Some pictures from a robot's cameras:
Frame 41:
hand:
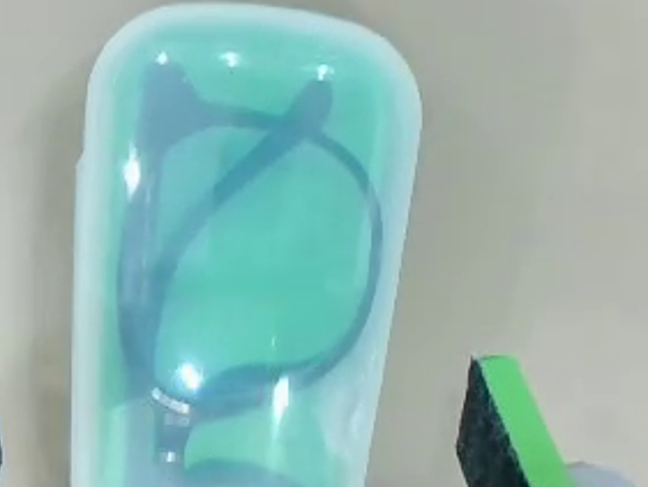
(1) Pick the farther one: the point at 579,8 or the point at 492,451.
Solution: The point at 579,8
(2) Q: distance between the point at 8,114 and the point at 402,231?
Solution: 3.3 inches
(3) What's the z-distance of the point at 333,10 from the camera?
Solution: 6.5 inches
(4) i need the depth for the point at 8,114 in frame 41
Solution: 6.5 inches
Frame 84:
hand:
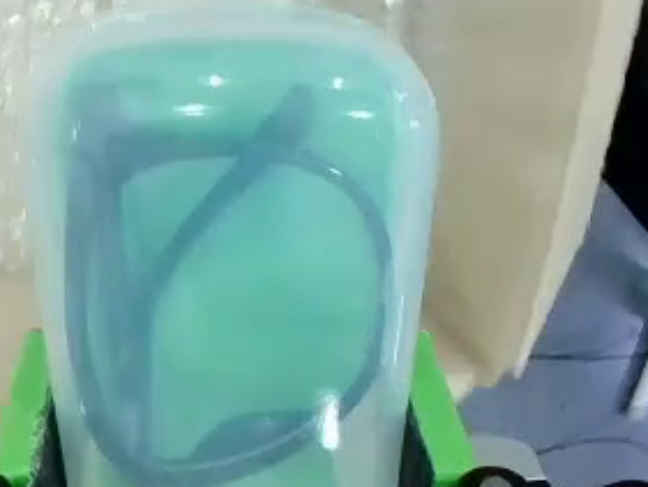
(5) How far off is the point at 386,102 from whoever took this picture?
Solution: 4.3 inches
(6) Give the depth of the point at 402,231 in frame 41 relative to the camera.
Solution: 6.3 inches
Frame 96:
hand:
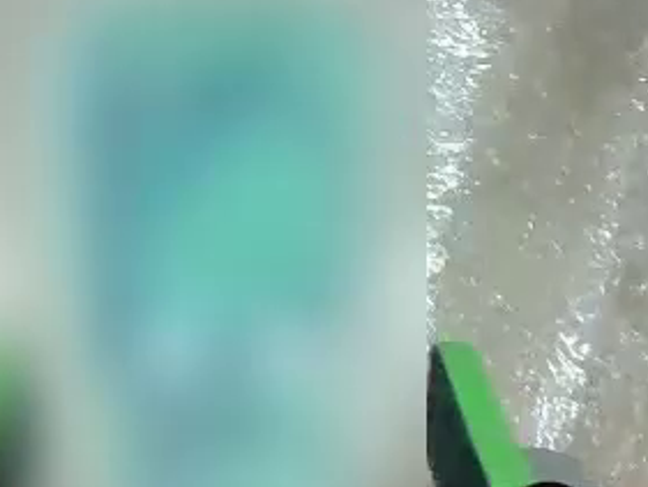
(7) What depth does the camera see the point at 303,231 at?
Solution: 4.6 inches
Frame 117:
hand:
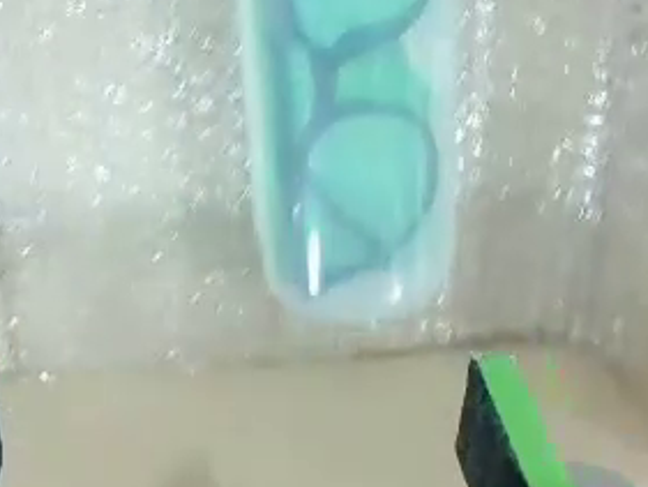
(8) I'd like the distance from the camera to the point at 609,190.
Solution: 11.0 inches
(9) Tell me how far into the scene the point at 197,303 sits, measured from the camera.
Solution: 11.3 inches
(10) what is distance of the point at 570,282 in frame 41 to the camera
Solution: 7.6 inches
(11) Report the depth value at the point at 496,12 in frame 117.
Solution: 10.0 inches
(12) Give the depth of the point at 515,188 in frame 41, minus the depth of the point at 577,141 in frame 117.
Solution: -3.7 inches
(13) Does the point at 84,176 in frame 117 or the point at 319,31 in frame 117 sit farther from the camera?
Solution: The point at 84,176 in frame 117
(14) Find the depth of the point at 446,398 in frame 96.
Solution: 5.1 inches
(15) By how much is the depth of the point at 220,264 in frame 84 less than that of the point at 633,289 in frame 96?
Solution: 3.2 inches
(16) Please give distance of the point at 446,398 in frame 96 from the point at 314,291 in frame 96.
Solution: 1.1 inches
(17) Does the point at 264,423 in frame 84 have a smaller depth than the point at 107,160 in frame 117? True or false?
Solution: True
